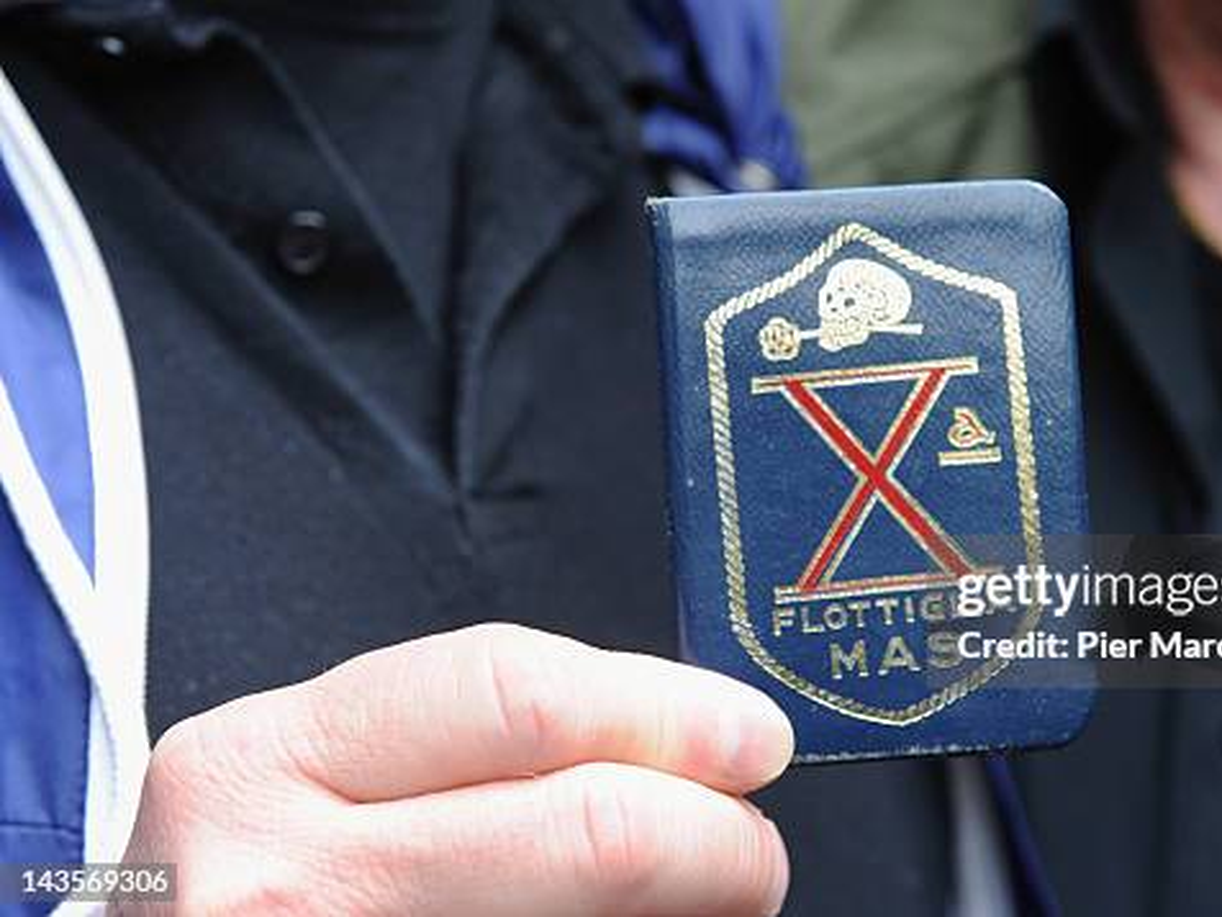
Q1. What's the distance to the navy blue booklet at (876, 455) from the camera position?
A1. Somewhere near 54.2 cm.

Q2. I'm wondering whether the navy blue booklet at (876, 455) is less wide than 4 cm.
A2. No

